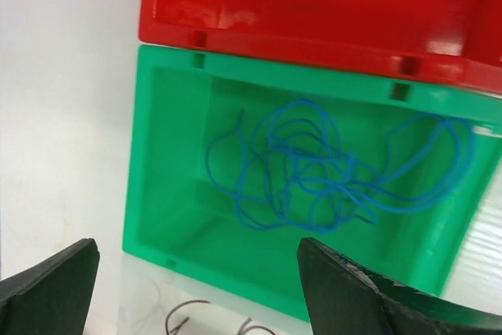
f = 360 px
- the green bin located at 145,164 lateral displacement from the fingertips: 29 mm to the left.
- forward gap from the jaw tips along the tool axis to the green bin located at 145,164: 59 mm.
